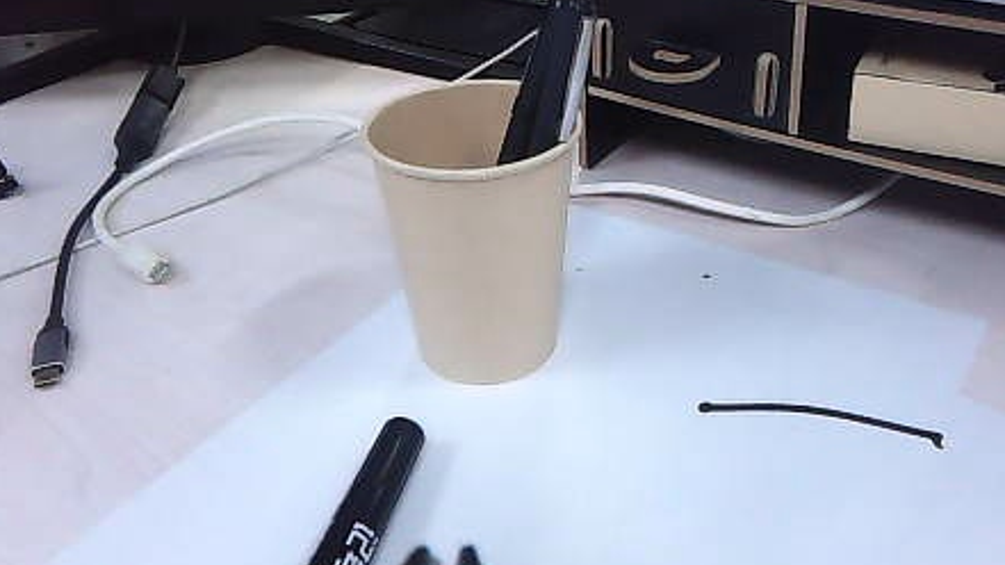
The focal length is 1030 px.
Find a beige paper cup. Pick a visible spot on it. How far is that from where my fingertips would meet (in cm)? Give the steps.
Where the fingertips would meet: at (452, 561), depth ≈ 9.6 cm
Beige paper cup: at (477, 224), depth ≈ 33.7 cm
Forward = object depth - fingertip depth = 33.7 - 9.6 = 24.1 cm
Right of the fingertips ≈ -1.4 cm
Down from the fingertips ≈ -1.6 cm
Straight-line distance = √(forward² + right² + down²) = √(24.1² + (-1.4)² + (-1.6)²) = 24.2 cm
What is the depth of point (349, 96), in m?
0.615
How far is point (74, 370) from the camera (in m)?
0.393
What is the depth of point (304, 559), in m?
0.308
